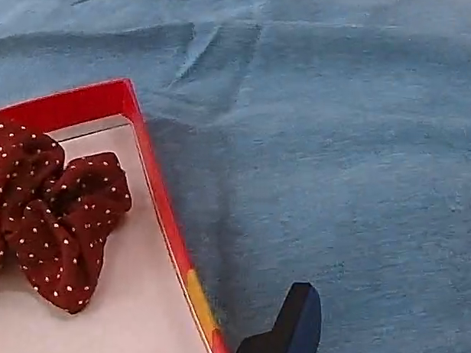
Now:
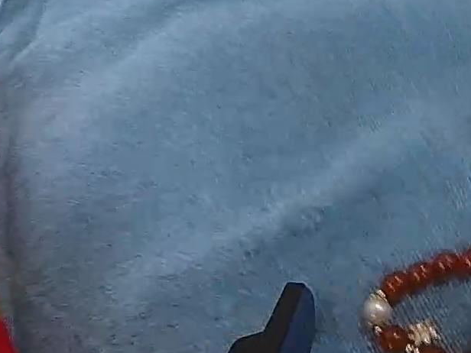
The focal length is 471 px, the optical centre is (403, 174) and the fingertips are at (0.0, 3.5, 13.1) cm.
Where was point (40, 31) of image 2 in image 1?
[240, 102]
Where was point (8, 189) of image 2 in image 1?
[222, 248]
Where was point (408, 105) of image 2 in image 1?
out of view
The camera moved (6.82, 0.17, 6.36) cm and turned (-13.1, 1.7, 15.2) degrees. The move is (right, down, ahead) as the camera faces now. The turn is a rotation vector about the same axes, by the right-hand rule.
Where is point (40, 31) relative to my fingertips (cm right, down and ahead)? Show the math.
Match in image 1: (240, 102)
Lens distortion: too large to triangulate
Depth ≈ 17.6 cm
Right of the camera ≈ -18.3 cm
Down from the camera ≈ -7.2 cm
From the fingertips = (right, down, depth) − fingertips = (-18.3, -7.2, 17.6) − (0.0, 3.5, 13.1) = (-18.3, -10.7, 4.5) cm
Between the fingers? no
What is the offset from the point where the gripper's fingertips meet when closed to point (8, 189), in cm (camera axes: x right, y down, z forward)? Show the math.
Match in image 1: (222, 248)
Lens distortion: too large to triangulate
Depth ≈ 13.1 cm
Right of the camera ≈ -15.0 cm
Down from the camera ≈ 0.6 cm
From the fingertips = (right, down, depth) − fingertips = (-15.0, 0.6, 13.1) − (0.0, 3.5, 13.1) = (-15.0, -2.9, 0.0) cm
Between the fingers? no
